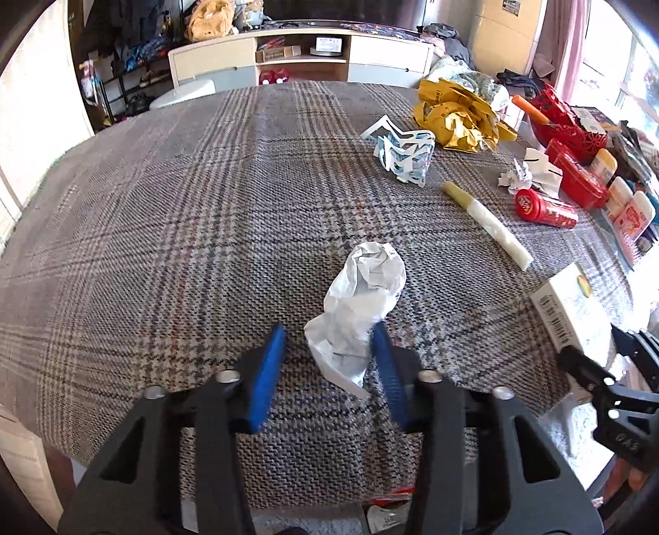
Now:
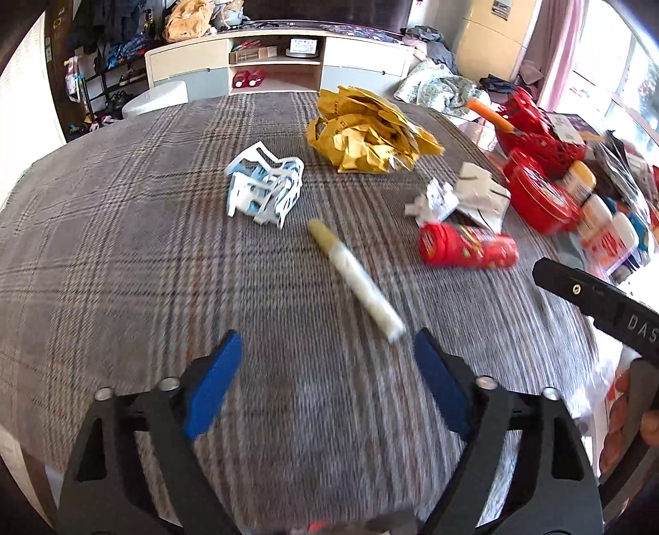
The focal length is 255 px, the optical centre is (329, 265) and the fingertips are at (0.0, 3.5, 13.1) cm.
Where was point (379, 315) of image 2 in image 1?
[517, 251]
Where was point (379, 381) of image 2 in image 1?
[527, 301]
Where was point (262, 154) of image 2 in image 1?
[390, 125]
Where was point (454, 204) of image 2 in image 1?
[530, 178]
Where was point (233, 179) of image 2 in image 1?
[380, 142]
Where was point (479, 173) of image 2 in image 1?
[540, 156]
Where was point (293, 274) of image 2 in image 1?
[447, 221]
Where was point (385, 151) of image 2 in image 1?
[476, 134]
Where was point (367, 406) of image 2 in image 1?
[525, 321]
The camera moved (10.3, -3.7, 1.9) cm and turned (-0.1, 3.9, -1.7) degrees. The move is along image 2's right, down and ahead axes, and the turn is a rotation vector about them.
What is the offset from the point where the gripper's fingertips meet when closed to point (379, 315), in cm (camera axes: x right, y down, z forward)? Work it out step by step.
Same point in image 1: (517, 251)
Lens distortion: too large to triangulate
Estimated depth: about 14.9 cm
Right of the camera = (x - centre x) * depth / focal length = (379 - 329) * 14.9 / 255 = 2.9 cm
Down from the camera = (y - centre y) * depth / focal length = (315 - 265) * 14.9 / 255 = 2.9 cm
From the fingertips = (right, down, depth) - fingertips = (2.9, 2.9, 14.9) - (0.0, 3.5, 13.1) = (2.9, -0.6, 1.8) cm
Would the fingertips close on that exact spot? no
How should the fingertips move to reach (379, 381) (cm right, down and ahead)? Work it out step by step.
Same point in image 1: (527, 301)
Lens distortion: too large to triangulate
Estimated depth: about 13.3 cm
Right of the camera: about 2.9 cm
Down from the camera: about 6.7 cm
From the fingertips = (right, down, depth) - fingertips = (2.9, 6.7, 13.3) - (0.0, 3.5, 13.1) = (2.9, 3.2, 0.2) cm
Would the fingertips close on that exact spot? no
